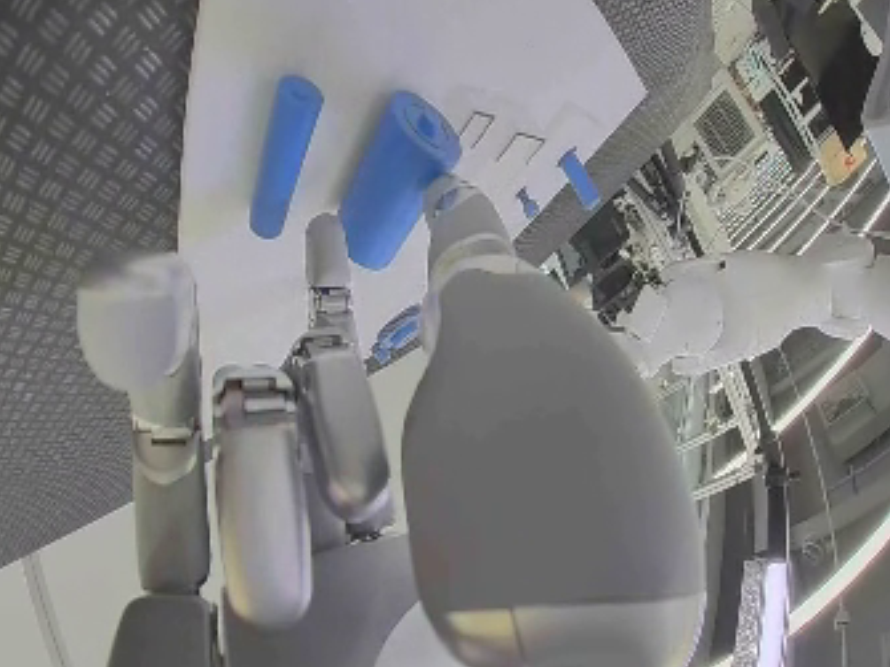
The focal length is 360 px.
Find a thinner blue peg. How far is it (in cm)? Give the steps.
Position in the image: (288, 155)
Edge pixels: (256, 233), (305, 78)
Apparent size = sqrt((305 - 256)^2 + (233 - 78)^2) = 163 px
Actual size: about 4.8 cm
Distance from the camera = focal length * actual size / apparent size = 360 * 4.8 / 163 = 10.6 cm
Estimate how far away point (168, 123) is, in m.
0.09
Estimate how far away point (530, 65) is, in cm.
15.7
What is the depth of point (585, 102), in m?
0.23
